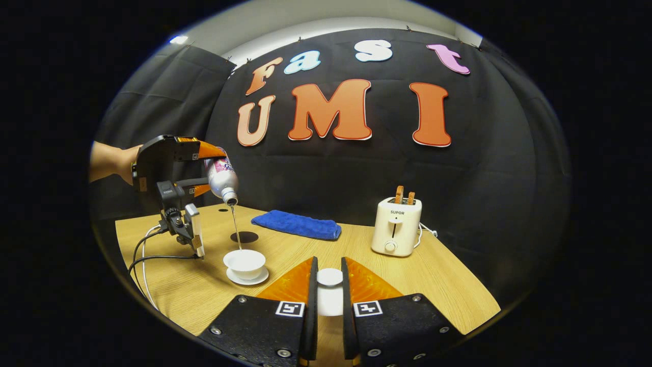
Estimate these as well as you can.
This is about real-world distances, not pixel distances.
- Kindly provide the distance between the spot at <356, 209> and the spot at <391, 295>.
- Approximately 0.549 meters.
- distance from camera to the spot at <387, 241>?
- Approximately 0.373 meters.
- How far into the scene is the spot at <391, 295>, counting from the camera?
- Approximately 0.076 meters.
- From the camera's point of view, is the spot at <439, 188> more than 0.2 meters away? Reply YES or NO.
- YES.
